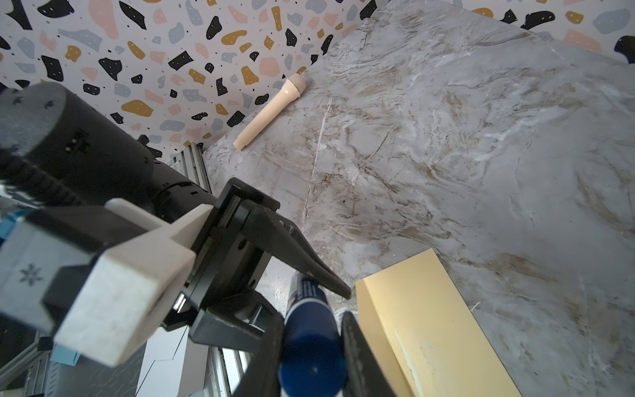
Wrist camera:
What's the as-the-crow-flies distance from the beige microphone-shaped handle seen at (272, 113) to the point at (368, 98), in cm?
approx. 23.7 cm
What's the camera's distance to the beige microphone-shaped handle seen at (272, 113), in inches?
approx. 22.3 in
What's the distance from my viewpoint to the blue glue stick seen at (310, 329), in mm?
approx. 82 mm
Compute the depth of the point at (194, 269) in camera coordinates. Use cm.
approx. 14.1 cm
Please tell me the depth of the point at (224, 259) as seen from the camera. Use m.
approx. 0.139 m
